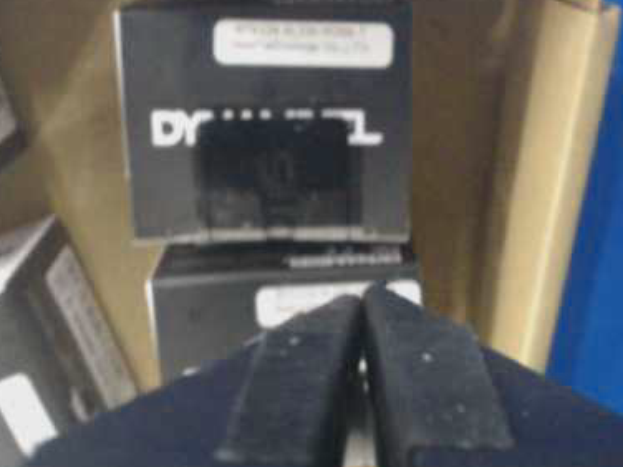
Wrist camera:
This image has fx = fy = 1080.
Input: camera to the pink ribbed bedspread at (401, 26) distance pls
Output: Pink ribbed bedspread not found.
Input: For this image, determine the depth of the surface at (383, 252).
Output: Roughly 23.1 cm.
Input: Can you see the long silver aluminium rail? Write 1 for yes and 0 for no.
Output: 0
Input: Find the distance between the surface at (592, 235) and the camera.
Output: Roughly 27.8 cm.
Input: Locate any box and estimate the distance from the camera (centimetres).
Output: (265, 113), 21.5 cm
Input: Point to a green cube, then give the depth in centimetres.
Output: Not found.
